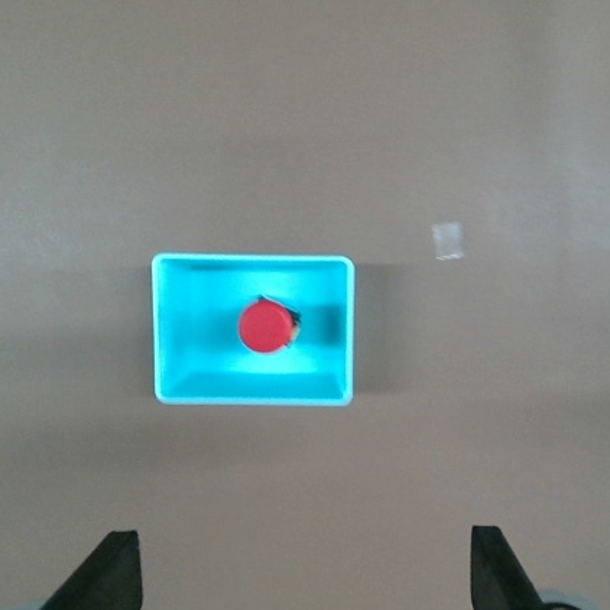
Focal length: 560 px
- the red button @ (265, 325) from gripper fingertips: 9.7 in
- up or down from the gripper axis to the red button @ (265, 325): up
